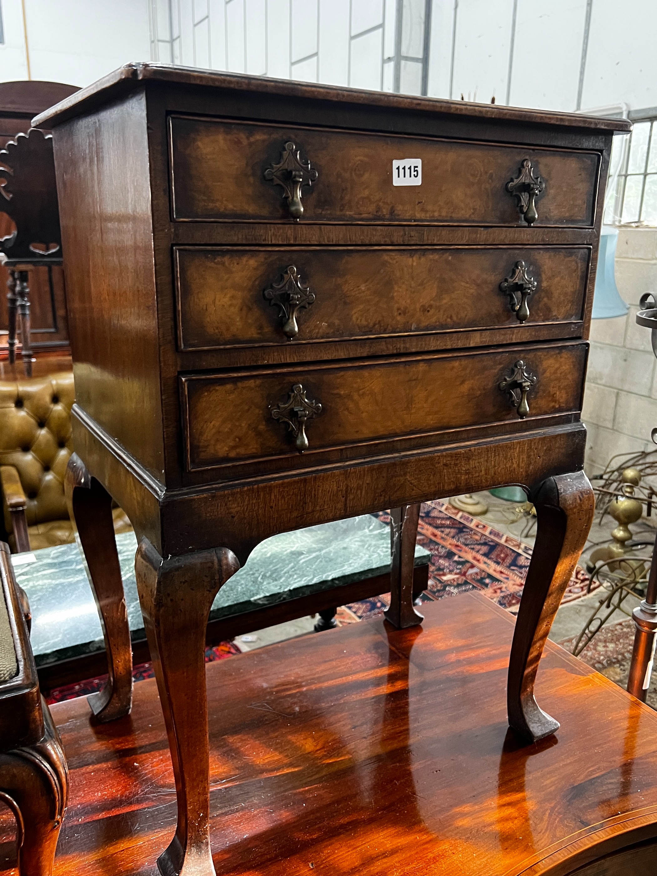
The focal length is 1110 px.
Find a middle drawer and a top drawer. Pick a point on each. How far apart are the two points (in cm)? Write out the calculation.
Middle drawer: at (369, 292), depth ≈ 114.5 cm
Top drawer: at (369, 179), depth ≈ 111.4 cm
Gap across the image ≈ 10.9 cm
Depth gap = 114.5 - 111.4 = 3.1 cm
Straight-line distance = sqrt(gap across the image^2 + depth gap^2) = sqrt(10.9^2 + 3.1^2) = 11.3 cm
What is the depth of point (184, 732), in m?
1.140
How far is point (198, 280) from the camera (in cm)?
104.8
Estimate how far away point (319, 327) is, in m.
1.122
